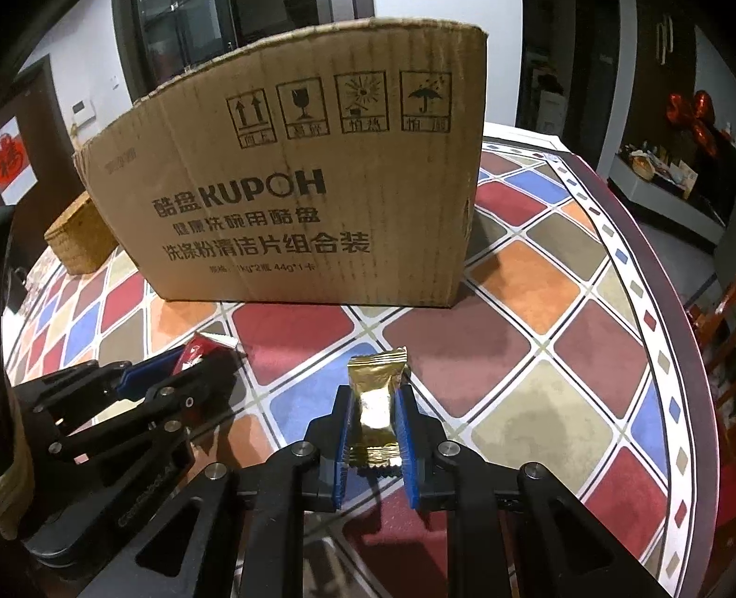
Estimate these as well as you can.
Question: Find the depth of pixel (568, 135).
[1] 378 centimetres [2] 218 centimetres [3] 655 centimetres [4] 1135 centimetres
Answer: 2

Question: Pixel (417, 204) and pixel (570, 269): which of them is farther from the lens?
[1] pixel (570, 269) [2] pixel (417, 204)
Answer: 1

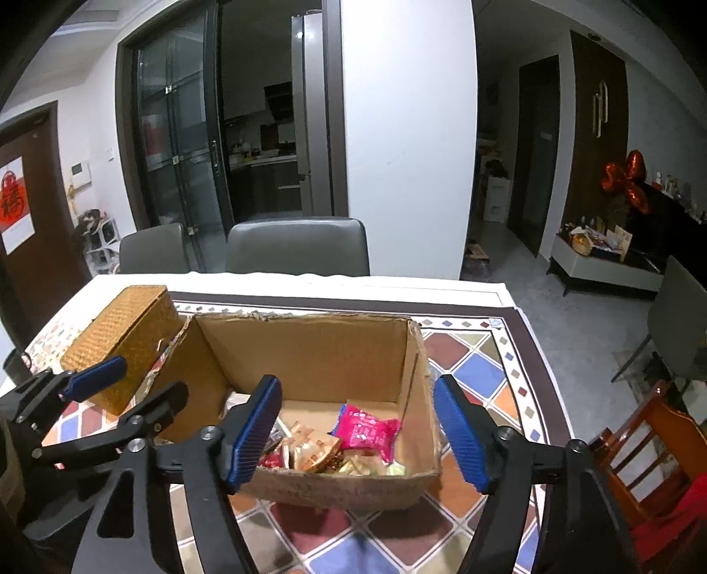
Question: Find the depth of pixel (211, 422).
[1] 27 centimetres [2] 40 centimetres
Answer: 1

Question: Pixel (532, 385) and pixel (424, 271): which of them is farther from the lens?
[1] pixel (532, 385) [2] pixel (424, 271)
Answer: 2

